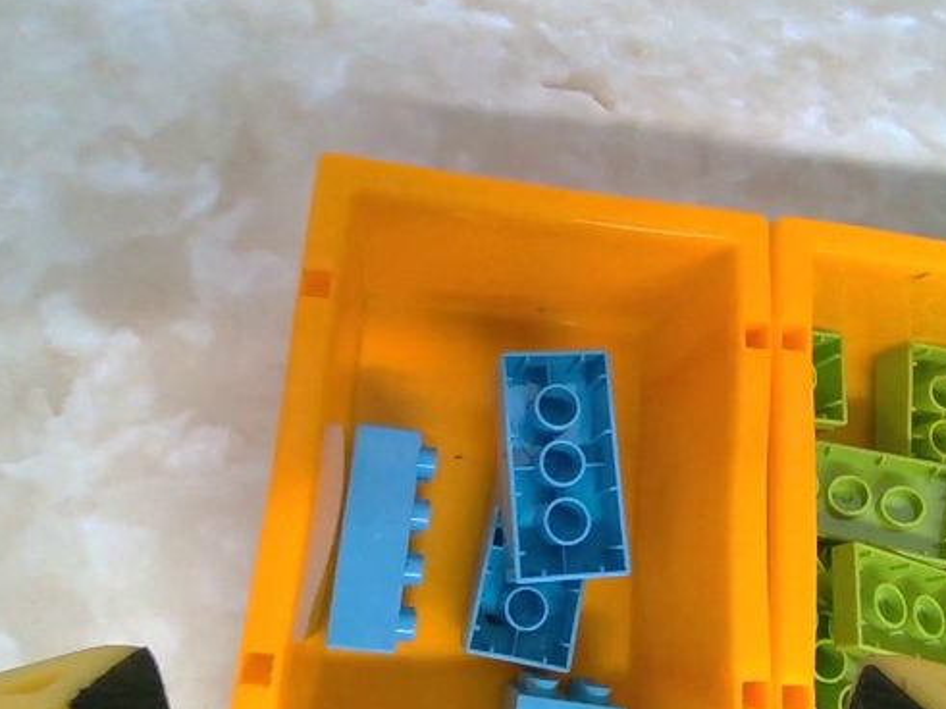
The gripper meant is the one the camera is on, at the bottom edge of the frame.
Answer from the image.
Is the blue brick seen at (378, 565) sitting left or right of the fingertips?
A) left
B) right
A)

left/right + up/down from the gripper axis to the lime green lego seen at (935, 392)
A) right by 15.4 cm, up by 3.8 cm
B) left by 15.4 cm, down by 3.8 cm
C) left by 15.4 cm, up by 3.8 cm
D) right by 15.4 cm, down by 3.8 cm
D)

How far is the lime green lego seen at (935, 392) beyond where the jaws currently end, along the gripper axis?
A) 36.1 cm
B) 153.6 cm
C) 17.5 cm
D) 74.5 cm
C)

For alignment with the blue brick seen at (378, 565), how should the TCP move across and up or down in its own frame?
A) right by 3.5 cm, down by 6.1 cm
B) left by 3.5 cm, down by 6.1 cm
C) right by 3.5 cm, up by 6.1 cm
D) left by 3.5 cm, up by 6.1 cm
B)

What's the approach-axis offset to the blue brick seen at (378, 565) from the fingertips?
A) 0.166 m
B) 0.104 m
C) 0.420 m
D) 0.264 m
B)

